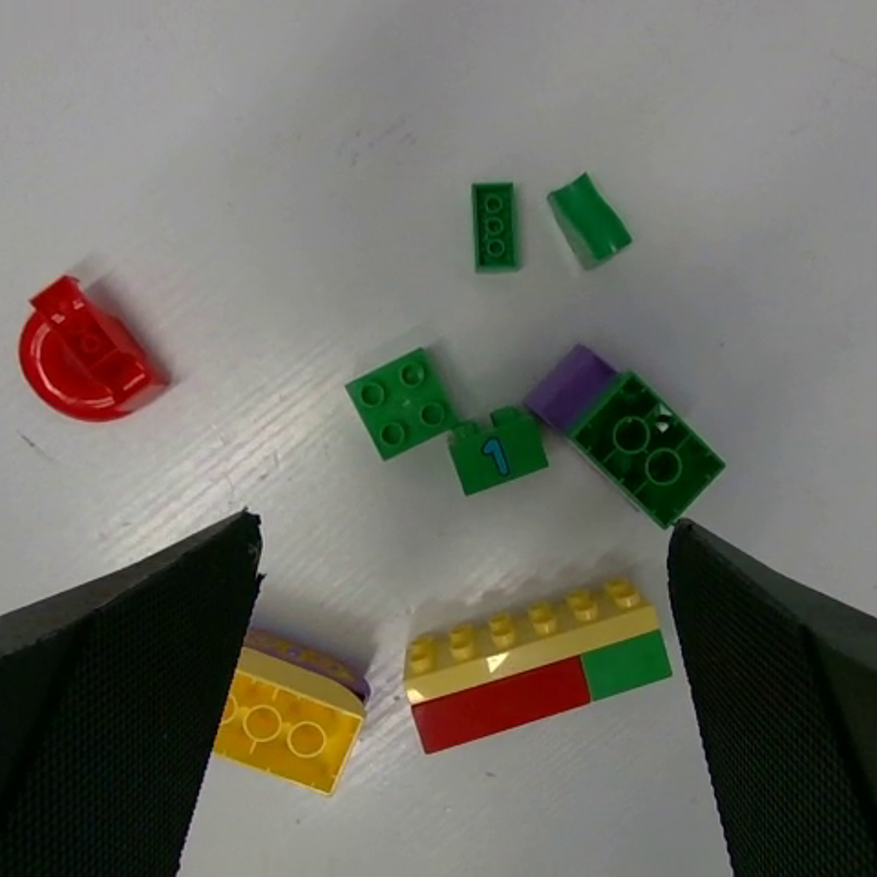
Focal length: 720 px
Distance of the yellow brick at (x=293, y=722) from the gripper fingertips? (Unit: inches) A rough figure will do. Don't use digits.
five inches

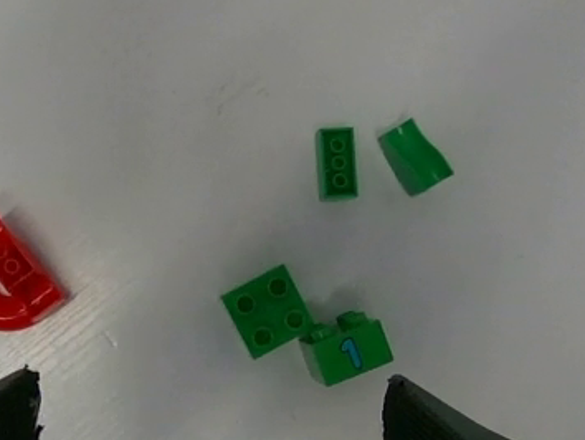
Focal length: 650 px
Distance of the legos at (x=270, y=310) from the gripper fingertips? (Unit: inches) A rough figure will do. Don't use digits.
five inches

